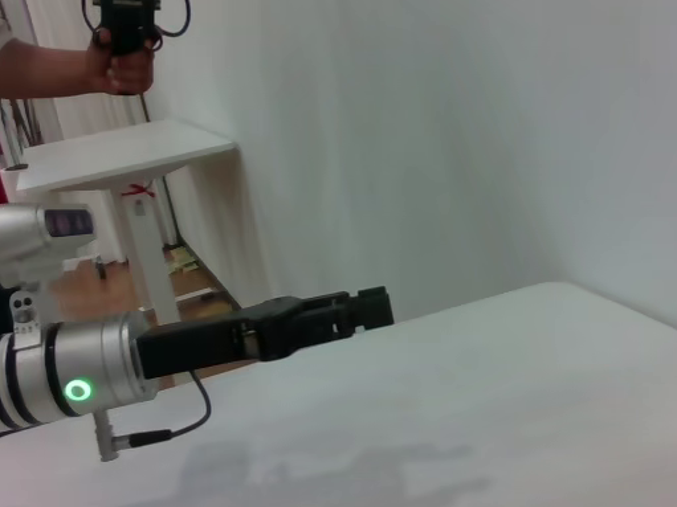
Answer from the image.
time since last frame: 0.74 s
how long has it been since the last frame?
it's been 0.74 s since the last frame.
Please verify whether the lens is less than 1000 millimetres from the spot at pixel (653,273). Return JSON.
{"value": true}
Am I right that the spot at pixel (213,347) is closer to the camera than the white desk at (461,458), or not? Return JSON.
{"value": true}
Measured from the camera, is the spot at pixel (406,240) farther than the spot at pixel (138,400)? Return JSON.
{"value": true}
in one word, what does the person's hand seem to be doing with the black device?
holding
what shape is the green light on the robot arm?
a round ring
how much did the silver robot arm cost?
can't tell from the photo
